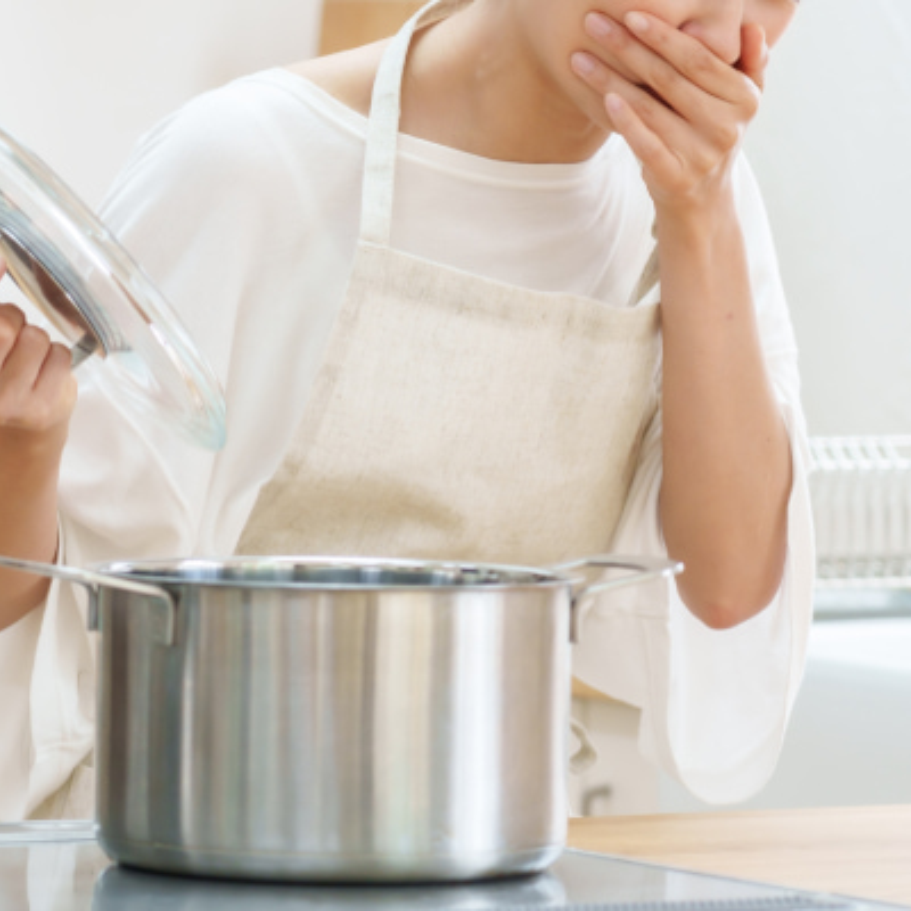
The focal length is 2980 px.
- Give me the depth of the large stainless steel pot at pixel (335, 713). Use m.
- Somewhere near 1.284 meters.
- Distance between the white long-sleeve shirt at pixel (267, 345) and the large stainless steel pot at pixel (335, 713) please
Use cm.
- My estimate is 60.6 centimeters.
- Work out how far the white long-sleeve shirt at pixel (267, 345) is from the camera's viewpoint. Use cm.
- Close to 186.1 centimeters.
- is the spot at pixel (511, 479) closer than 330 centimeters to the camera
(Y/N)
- Y
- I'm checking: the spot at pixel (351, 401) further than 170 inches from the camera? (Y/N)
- N
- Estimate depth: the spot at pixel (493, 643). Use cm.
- The depth is 130.3 centimeters.
